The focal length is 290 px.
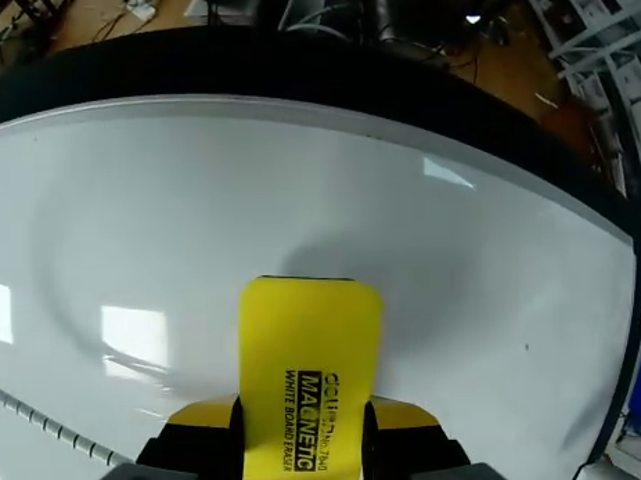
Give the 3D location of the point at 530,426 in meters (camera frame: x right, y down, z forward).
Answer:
(0.207, 0.168, 0.180)

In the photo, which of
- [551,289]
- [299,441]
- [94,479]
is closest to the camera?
[299,441]

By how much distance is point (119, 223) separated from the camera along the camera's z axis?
0.137 m

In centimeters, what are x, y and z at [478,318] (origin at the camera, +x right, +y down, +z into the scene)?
(10.8, 5.0, 17.2)

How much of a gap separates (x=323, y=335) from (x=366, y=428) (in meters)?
0.037

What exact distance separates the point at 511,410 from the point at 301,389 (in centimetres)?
21.4

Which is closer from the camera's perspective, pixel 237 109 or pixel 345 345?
pixel 345 345

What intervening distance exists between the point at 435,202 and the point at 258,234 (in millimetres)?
108

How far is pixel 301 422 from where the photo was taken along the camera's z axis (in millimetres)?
82

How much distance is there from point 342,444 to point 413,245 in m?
0.117

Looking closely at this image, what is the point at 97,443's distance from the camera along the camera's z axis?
0.384 ft

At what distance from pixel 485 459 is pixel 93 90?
1.394ft

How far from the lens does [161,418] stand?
131mm

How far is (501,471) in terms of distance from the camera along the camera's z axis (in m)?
0.172

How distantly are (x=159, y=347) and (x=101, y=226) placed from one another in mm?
79

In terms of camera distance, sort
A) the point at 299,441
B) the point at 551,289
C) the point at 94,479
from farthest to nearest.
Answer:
1. the point at 551,289
2. the point at 94,479
3. the point at 299,441

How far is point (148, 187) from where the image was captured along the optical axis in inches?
5.58

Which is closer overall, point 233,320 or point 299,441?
point 299,441

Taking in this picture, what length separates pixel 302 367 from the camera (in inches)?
3.31

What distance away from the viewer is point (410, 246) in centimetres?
16.6

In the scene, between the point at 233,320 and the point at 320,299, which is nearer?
the point at 320,299

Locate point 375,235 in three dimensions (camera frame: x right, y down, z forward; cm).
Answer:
(3.1, -0.3, 16.2)

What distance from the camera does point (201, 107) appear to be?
151mm
